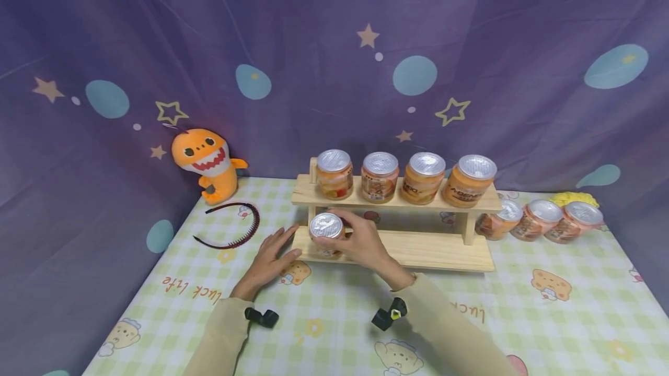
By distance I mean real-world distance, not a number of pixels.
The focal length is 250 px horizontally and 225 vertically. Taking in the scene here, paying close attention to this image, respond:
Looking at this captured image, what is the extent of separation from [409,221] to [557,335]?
1.089 feet

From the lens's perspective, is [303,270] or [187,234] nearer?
[303,270]

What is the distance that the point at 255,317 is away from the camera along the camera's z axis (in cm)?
43.8

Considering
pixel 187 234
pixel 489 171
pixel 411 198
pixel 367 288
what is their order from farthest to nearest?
pixel 187 234 → pixel 367 288 → pixel 411 198 → pixel 489 171

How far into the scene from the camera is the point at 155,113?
21.31 inches

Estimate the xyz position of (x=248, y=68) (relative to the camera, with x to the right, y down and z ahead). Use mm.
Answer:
(-168, -239, 449)

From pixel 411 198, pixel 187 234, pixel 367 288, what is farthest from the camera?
pixel 187 234

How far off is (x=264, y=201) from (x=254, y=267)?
0.727 feet

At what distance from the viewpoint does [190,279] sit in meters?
0.527

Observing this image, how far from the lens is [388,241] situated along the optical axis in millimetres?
515

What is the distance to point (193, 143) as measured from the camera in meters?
0.564

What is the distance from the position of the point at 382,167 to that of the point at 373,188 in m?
0.045

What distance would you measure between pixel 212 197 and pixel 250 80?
349mm

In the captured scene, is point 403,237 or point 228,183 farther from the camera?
point 228,183

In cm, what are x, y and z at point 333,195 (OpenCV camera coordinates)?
(-1.5, 1.6, 46.6)

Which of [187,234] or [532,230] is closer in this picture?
[532,230]

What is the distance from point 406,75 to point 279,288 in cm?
50.9

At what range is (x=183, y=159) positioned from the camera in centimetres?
56.9

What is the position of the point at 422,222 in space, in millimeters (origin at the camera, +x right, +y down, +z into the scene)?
(193, 91, 595)

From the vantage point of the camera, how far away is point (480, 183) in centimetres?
39.8

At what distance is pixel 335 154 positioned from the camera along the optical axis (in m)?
0.431

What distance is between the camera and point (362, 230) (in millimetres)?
395

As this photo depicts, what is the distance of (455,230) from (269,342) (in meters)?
0.453
